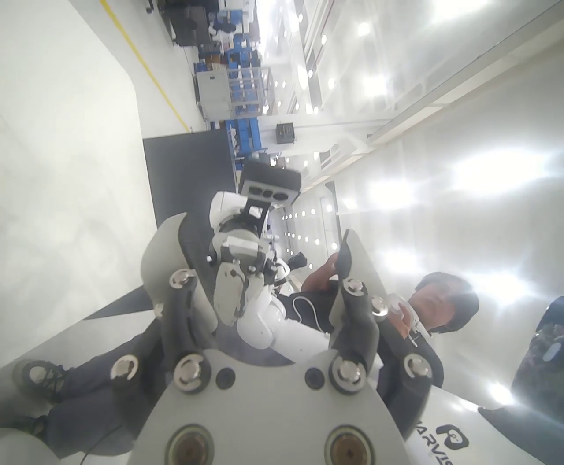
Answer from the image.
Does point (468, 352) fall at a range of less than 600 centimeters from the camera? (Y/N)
Y

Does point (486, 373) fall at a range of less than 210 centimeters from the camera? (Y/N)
N

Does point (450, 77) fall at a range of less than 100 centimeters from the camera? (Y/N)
N

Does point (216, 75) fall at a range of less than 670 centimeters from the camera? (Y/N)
Y

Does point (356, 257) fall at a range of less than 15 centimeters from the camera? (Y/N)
Y

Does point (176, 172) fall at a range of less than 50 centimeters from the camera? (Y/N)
N

